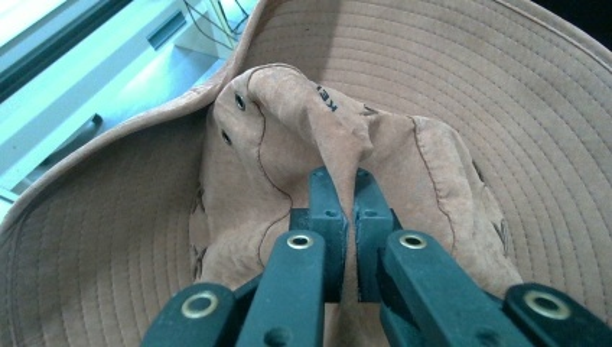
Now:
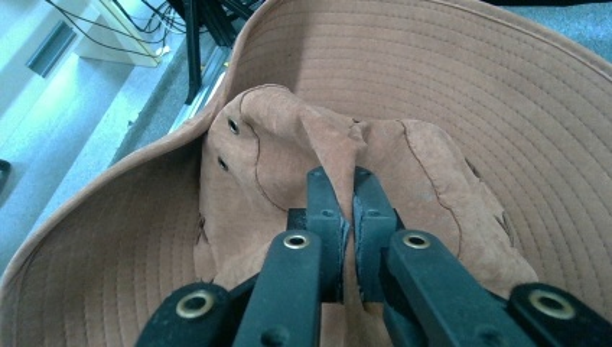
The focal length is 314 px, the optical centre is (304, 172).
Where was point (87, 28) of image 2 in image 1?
[197, 17]
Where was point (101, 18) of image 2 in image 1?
[207, 12]
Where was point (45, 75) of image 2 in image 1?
[156, 49]
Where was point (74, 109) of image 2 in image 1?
[162, 84]
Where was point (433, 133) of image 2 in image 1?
moved
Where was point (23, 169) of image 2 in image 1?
[112, 125]
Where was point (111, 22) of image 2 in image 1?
[213, 17]
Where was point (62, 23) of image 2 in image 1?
[179, 12]
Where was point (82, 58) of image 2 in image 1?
[176, 47]
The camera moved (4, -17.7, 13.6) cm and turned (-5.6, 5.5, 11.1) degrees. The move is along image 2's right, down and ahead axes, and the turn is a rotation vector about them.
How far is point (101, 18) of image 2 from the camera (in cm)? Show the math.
Match in image 1: (207, 12)
Lens distortion: small
Corrected for the turn = (207, 12) rotated by (5.6, -5.5, -11.1) degrees = (131, -9)
Parallax in x = 131 − 101 = 30 px
Pixels from centre = 131 − 304 = -173 px
Depth = (focal length × move right − pixels from centre × move ahead) / parallax = (314 × 4 − (-173) × 13.6) / 30 = (1256 − (-2352.8)) / 30 = 3608.8 / 30 = 120.3 cm
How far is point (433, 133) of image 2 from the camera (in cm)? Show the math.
Match in image 1: it moved, so can't triangulate
Estimated depth ≈ 15.8 cm
